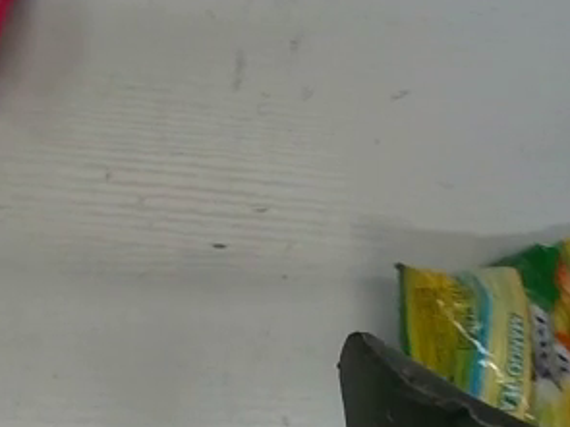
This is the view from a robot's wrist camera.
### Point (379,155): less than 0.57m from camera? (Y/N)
Y.

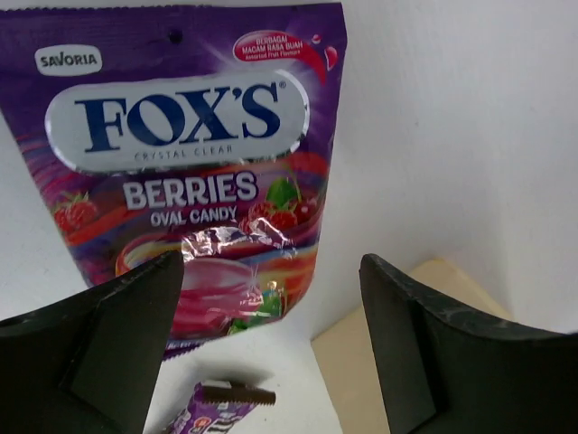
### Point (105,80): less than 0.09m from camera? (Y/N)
N.

